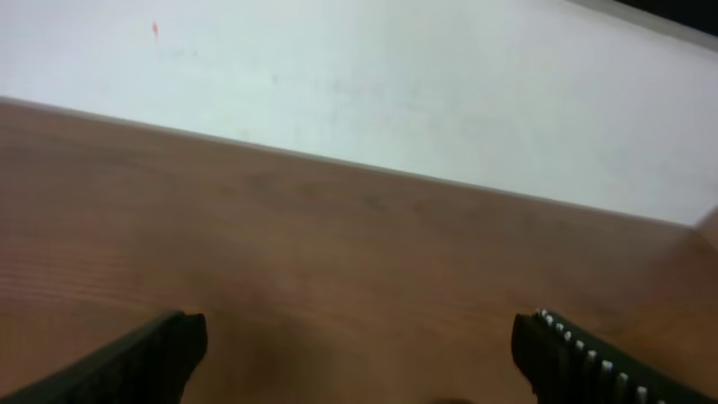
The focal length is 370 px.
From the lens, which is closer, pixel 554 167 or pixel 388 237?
pixel 388 237

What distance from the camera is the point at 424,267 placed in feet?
1.814

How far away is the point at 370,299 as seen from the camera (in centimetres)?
48.2

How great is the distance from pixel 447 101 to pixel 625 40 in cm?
30.6

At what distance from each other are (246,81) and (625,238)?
836 mm

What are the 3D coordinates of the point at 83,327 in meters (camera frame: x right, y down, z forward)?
(-0.276, 0.123, 0.357)

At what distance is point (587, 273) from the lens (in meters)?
0.656

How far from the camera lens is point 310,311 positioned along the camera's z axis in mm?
442

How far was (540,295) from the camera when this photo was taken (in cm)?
57.8

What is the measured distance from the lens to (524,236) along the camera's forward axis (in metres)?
0.689

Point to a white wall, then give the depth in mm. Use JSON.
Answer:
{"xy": [370, 91], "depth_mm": 620}

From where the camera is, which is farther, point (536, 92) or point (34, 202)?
point (536, 92)

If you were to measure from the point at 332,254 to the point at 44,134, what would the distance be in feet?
1.530

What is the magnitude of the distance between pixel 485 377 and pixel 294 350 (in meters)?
0.234

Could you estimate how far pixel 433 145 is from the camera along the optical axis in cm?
70.2

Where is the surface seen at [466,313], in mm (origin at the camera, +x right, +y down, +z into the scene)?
(146, 154, 509)

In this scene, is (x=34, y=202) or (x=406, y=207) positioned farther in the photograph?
(x=406, y=207)

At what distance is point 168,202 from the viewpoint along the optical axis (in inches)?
19.96
